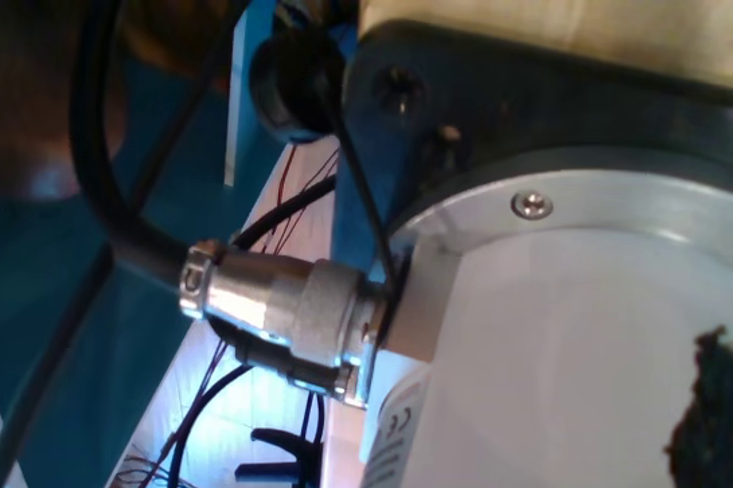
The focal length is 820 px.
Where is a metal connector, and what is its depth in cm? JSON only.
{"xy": [319, 309], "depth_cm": 19.2}
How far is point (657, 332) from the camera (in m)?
0.155
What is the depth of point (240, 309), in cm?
19.6
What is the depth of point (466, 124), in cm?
18.0
